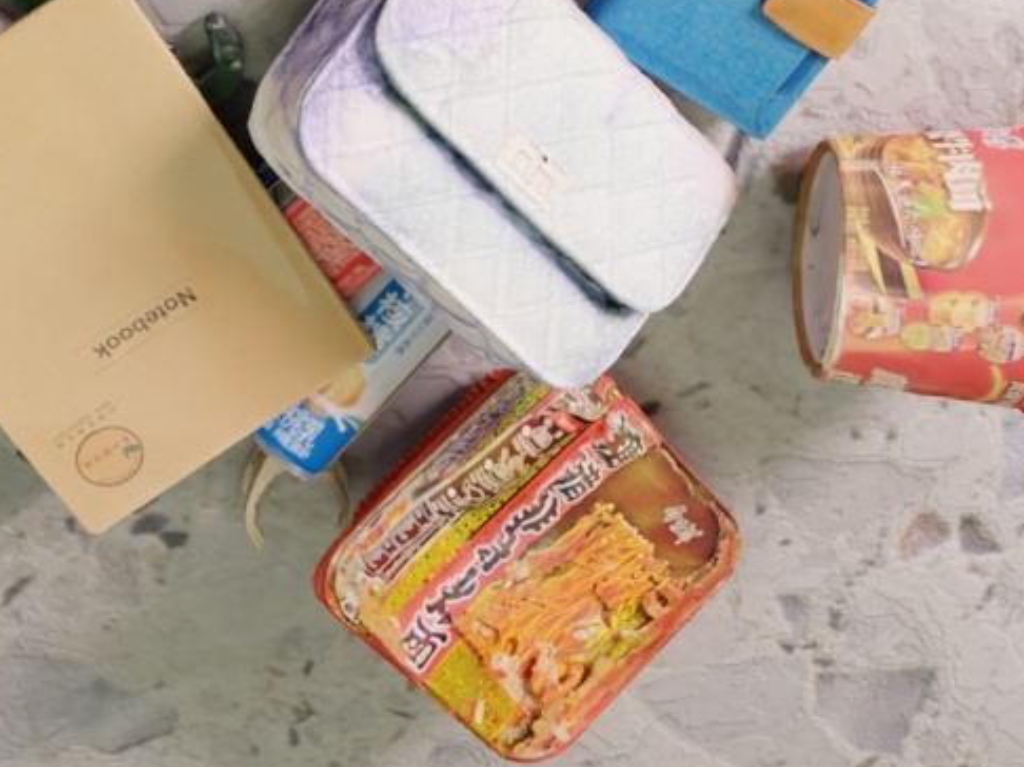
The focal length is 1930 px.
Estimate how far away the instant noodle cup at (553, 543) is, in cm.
92.2
